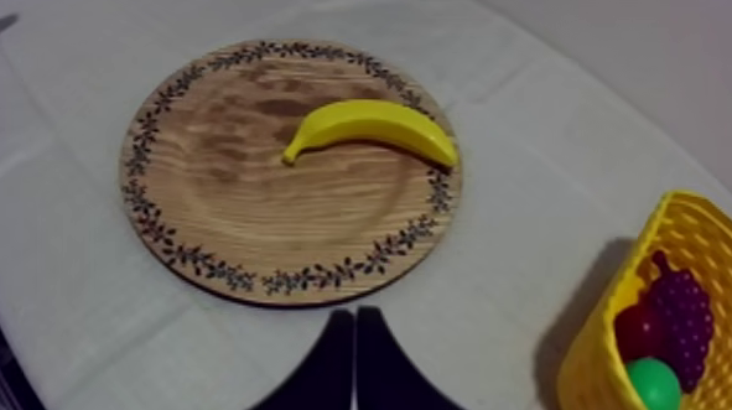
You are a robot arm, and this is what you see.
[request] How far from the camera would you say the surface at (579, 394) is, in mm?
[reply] About 288 millimeters from the camera.
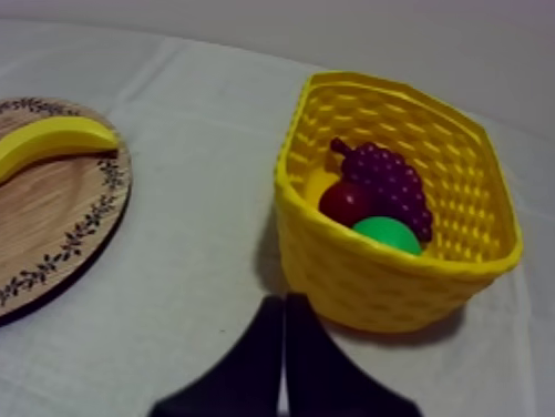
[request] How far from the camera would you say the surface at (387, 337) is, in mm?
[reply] About 311 millimeters from the camera.
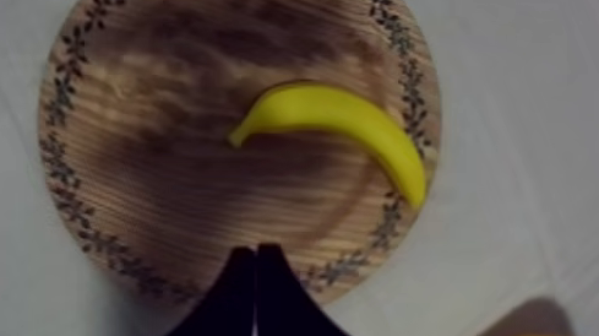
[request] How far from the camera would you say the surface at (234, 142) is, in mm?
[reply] About 336 millimeters from the camera.
